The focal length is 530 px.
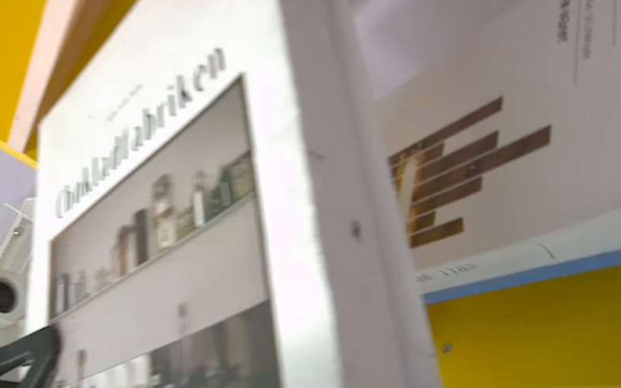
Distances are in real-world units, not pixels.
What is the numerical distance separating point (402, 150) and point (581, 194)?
14.9 cm

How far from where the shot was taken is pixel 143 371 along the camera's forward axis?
0.565 ft

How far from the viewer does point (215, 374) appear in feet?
0.50

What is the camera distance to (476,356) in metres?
0.47

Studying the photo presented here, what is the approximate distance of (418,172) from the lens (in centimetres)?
37.7

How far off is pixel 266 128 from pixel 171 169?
4.7 cm

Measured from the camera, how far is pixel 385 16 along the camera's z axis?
1.882 ft

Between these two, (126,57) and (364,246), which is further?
(126,57)

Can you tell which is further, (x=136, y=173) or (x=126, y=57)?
(x=126, y=57)

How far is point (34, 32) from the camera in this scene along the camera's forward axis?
1.237ft

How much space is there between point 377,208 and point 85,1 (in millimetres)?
172

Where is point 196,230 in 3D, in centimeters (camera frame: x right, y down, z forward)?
(-3.9, 1.1, 17.5)

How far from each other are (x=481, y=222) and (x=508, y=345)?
0.19m

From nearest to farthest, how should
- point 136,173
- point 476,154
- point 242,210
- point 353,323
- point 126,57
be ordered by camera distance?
1. point 353,323
2. point 242,210
3. point 136,173
4. point 126,57
5. point 476,154

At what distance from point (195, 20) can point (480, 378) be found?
1.210 ft

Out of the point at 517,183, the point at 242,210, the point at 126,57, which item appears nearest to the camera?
the point at 242,210

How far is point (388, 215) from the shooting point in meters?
0.17

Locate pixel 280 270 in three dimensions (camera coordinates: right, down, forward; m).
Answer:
(-0.009, 0.020, 0.149)

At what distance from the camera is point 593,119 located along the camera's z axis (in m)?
0.29

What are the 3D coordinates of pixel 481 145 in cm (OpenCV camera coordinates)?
(9.2, -2.4, 34.1)

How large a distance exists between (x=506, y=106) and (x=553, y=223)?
91 mm

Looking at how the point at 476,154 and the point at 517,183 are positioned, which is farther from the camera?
the point at 476,154

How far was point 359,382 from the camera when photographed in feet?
0.44
